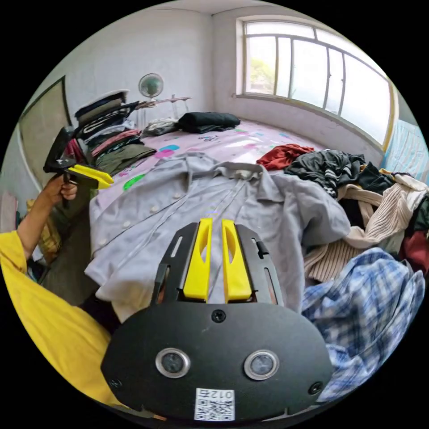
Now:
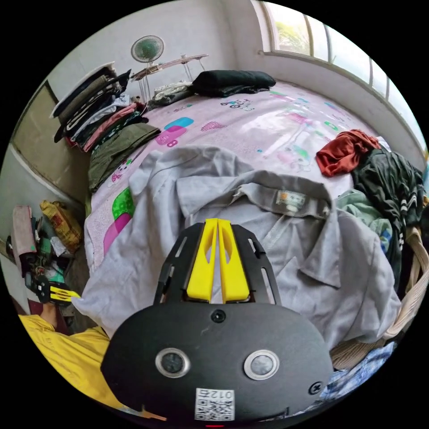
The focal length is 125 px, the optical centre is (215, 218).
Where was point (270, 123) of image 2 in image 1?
[230, 149]
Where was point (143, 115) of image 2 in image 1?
[140, 140]
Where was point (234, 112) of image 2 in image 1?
[207, 143]
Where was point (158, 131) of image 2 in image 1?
[155, 151]
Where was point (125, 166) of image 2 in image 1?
[130, 169]
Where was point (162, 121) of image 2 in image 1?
[156, 146]
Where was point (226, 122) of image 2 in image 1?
[201, 148]
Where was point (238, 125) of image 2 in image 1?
[209, 150]
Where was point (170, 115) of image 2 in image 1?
[161, 142]
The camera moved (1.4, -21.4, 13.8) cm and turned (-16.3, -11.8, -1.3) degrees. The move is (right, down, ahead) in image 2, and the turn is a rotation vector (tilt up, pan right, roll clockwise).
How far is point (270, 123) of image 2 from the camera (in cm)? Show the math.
In image 1: (230, 149)
Lens distortion: too large to triangulate
Depth ≈ 34.9 cm
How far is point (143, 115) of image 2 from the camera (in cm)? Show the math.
In image 1: (140, 140)
Lens distortion: too large to triangulate
Depth ≈ 64.7 cm
